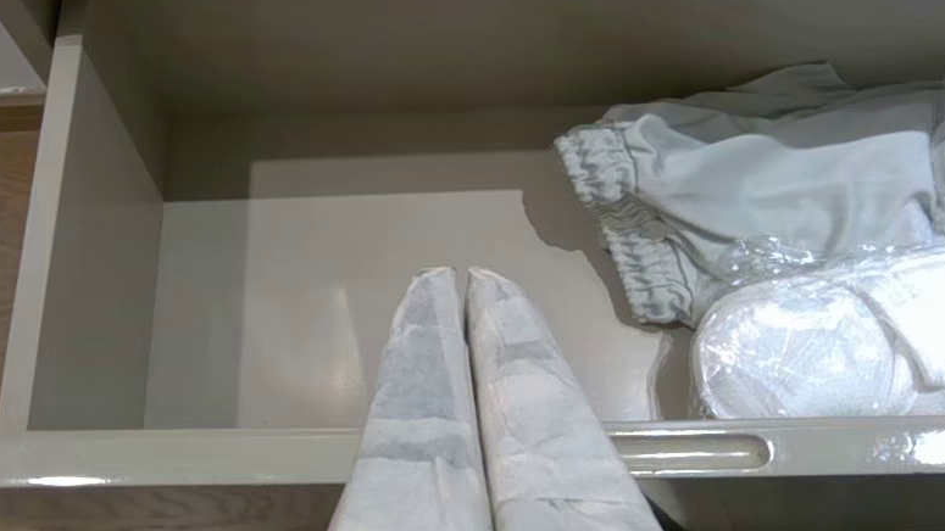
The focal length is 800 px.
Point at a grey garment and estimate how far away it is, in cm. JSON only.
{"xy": [754, 179], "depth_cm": 51.3}
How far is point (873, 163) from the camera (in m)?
0.507
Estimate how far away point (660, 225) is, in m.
0.505
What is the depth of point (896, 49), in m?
0.514
